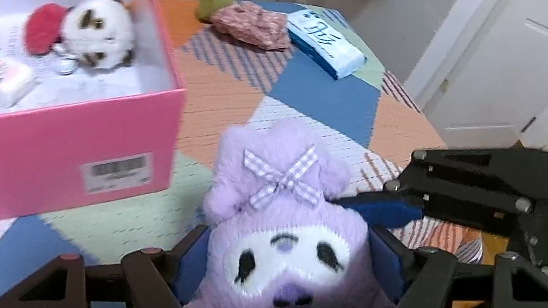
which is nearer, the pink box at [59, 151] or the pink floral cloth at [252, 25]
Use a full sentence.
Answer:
Weighing the pink box at [59, 151] against the pink floral cloth at [252, 25] for camera distance, the nearer is the pink box.
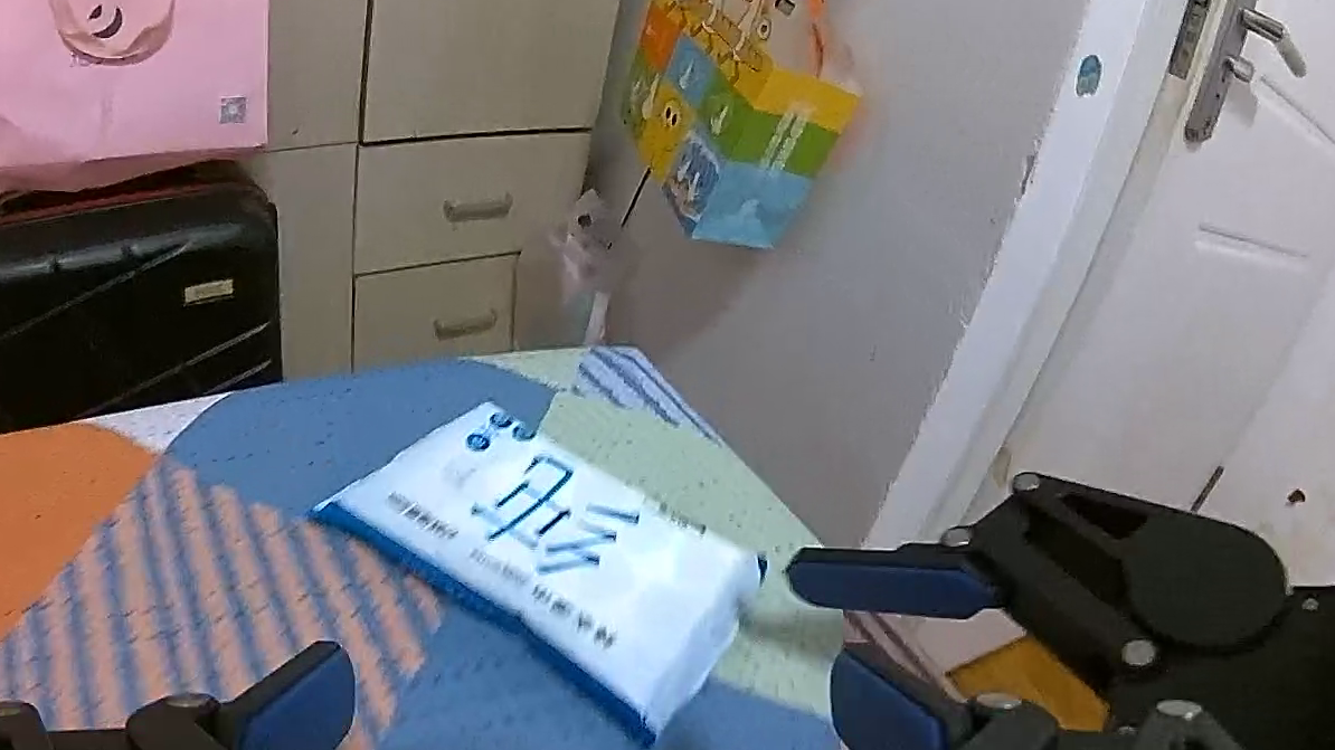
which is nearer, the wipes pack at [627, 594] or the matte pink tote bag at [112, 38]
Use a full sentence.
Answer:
Weighing the wipes pack at [627, 594] against the matte pink tote bag at [112, 38] for camera distance, the nearer is the wipes pack.
